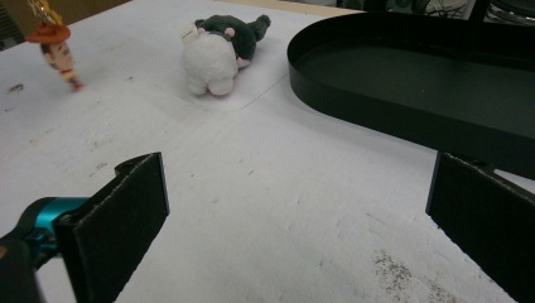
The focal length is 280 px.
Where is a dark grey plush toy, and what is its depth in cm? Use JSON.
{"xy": [244, 34], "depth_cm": 28.2}
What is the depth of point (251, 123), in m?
0.240
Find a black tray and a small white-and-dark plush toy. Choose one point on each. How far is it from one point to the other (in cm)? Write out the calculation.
Black tray: pixel (422, 77), depth ≈ 25.5 cm
Small white-and-dark plush toy: pixel (208, 54), depth ≈ 24.3 cm
Offset in the image plane ≈ 19.7 cm
Depth offset = 25.5 − 24.3 = 1.2 cm
Total distance = √(offset in the image plane² + depth offset²) = √(19.7² + 1.2²) = 19.7 cm
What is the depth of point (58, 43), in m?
0.292
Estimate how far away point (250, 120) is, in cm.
24.2
